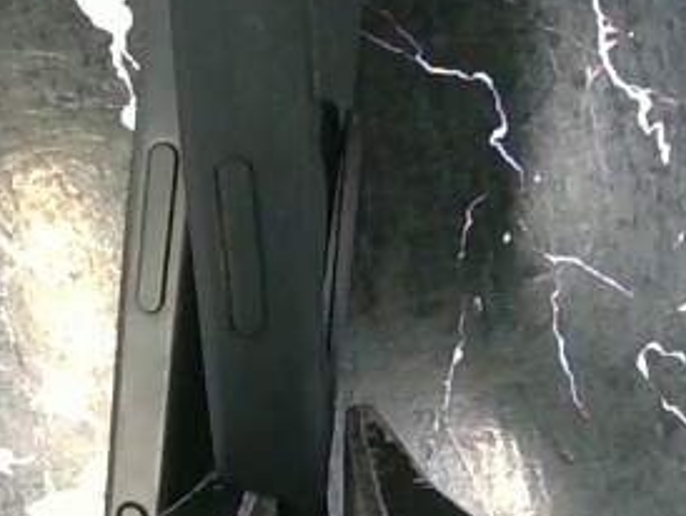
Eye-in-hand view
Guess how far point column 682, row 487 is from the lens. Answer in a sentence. From where the picture was taken, point column 682, row 487 is about 185 mm away.
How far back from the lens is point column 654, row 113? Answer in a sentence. Point column 654, row 113 has a depth from the camera of 166 mm.
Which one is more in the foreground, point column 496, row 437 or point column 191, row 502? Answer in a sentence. Of point column 496, row 437 and point column 191, row 502, nearest the camera position is point column 191, row 502.
